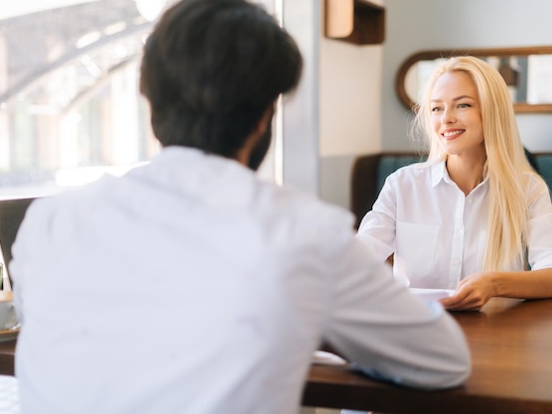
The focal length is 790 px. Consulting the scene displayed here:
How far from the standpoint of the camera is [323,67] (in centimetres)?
414

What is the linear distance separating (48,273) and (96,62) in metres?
2.77

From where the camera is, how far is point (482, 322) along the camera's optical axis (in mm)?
1606

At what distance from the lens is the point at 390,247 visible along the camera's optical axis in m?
2.38

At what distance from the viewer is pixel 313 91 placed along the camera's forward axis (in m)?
4.07

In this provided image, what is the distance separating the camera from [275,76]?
3.37 ft

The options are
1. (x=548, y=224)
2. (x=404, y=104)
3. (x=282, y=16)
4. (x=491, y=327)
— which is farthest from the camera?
(x=404, y=104)

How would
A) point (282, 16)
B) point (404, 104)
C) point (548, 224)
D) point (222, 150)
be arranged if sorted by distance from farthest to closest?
point (404, 104) > point (282, 16) > point (548, 224) > point (222, 150)

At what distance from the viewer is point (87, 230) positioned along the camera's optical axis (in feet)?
3.25

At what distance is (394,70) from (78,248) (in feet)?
13.9

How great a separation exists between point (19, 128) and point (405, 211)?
1.72 meters

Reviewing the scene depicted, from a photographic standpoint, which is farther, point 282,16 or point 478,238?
point 282,16

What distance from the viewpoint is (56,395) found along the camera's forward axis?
101cm

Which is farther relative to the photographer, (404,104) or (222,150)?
(404,104)

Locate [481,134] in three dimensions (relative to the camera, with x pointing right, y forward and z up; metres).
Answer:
(0.61, 2.34, 0.21)

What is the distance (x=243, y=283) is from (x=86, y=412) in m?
0.28

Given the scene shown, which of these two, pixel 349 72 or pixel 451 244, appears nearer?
pixel 451 244

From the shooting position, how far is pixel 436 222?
2.34 meters

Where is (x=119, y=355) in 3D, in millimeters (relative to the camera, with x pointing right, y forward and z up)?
(-187, 951, -178)

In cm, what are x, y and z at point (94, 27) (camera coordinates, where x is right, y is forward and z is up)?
(-82, 362, 82)

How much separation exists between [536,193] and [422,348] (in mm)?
1278

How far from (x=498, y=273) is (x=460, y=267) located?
1.57 ft

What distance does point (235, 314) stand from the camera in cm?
87
